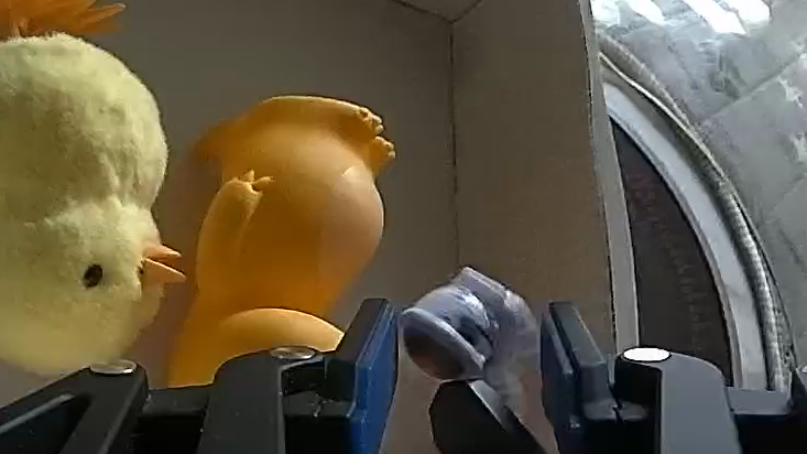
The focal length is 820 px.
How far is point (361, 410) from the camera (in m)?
0.104
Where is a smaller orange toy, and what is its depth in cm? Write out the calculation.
Location: (291, 225)
Edge pixels: (199, 235), (372, 257)
Span in pixels = √((372 − 199)² + (257 − 235)²) = 174 px
True span ≈ 4.2 cm
Depth = focal length × true span ÷ span in pixels = 820 × 4.2 ÷ 174 = 19.8 cm
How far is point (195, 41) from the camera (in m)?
0.245
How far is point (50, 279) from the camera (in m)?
0.148
